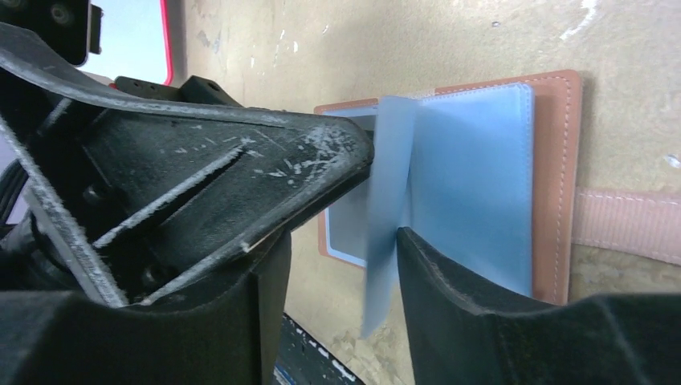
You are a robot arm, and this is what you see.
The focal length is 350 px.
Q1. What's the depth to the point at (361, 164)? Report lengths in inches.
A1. roughly 3.5 inches

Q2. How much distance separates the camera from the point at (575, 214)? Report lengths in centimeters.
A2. roughly 12.8 centimeters

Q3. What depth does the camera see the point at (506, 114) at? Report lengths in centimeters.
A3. roughly 14.0 centimeters

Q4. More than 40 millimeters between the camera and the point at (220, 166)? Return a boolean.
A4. true

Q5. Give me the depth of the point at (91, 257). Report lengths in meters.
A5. roughly 0.093 meters

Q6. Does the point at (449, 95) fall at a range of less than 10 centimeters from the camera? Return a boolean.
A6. false

